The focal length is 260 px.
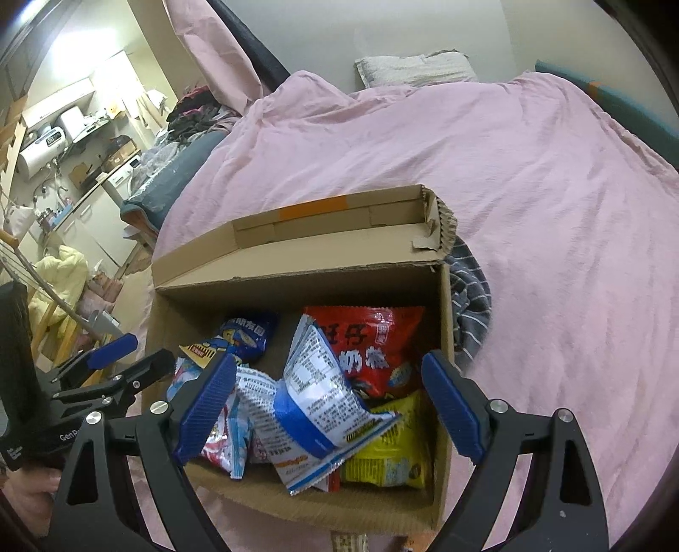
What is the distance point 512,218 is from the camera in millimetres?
307

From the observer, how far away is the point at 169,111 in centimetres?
208.8

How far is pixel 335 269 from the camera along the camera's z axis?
173 mm

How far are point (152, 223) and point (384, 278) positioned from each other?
0.509m

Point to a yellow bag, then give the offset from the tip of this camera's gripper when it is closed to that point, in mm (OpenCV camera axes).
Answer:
(394, 458), offset (49, 99, 35)

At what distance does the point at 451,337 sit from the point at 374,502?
0.463ft

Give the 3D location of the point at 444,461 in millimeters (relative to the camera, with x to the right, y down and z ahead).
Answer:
(67, 104, 115)

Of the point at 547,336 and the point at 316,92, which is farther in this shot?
the point at 316,92

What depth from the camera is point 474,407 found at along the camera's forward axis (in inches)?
2.69

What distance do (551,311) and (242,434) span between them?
13.79 inches

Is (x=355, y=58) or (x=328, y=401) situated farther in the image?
(x=355, y=58)

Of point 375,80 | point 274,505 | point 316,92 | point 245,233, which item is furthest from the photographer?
point 375,80

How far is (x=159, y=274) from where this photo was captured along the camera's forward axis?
25.0 centimetres

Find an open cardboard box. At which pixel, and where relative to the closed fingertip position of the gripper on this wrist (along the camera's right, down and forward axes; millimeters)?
[444,306], offset (68, -22, 16)

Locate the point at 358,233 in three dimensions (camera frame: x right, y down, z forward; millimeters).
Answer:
(34, -56, 297)

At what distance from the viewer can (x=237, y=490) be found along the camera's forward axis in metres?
0.154

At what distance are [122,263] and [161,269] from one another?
2488 millimetres

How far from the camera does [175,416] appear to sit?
6.5 cm

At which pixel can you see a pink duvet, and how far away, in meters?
[530,191], 0.319 meters

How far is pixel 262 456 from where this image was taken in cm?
20.4
